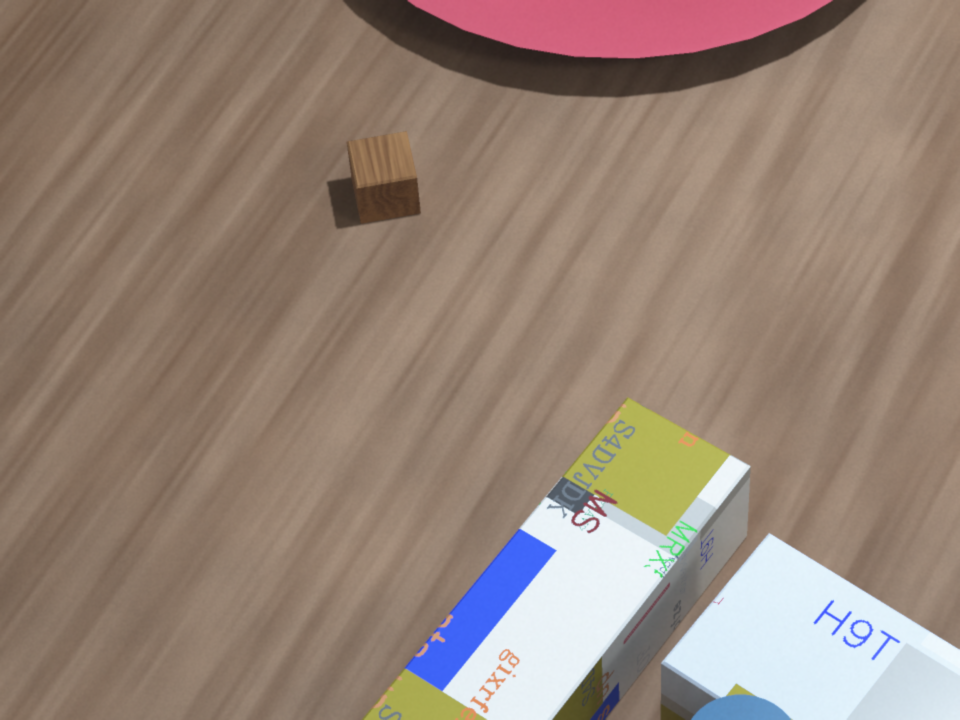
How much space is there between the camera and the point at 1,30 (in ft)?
3.340

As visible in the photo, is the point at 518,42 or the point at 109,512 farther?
the point at 518,42

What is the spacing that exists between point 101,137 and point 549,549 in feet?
0.812

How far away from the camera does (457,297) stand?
0.942 meters

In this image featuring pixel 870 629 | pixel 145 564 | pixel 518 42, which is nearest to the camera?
pixel 870 629

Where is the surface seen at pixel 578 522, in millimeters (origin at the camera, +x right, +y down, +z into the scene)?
(29, 47, 843)

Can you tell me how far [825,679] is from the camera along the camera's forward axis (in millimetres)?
796

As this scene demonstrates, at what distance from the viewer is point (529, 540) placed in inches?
33.10

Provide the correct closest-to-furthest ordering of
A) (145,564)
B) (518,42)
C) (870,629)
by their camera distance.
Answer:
(870,629)
(145,564)
(518,42)

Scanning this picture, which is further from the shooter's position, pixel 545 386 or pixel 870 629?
pixel 545 386

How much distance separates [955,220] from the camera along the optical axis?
37.42 inches

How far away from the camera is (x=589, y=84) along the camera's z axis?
99.1 cm

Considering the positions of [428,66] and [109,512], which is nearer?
[109,512]

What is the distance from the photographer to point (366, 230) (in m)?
0.960

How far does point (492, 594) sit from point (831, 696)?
0.103m

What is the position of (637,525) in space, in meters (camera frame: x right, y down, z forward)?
(0.046, 0.048, 0.842)

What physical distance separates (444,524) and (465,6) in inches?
7.76

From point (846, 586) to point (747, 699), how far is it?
0.073 m

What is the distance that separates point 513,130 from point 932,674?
272 millimetres

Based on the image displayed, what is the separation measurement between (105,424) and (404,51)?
17.8 centimetres

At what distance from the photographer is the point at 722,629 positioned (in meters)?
0.806

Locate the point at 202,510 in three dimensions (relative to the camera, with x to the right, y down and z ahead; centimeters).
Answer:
(-8.6, 4.7, 90.0)

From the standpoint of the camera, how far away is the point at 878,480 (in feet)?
2.935
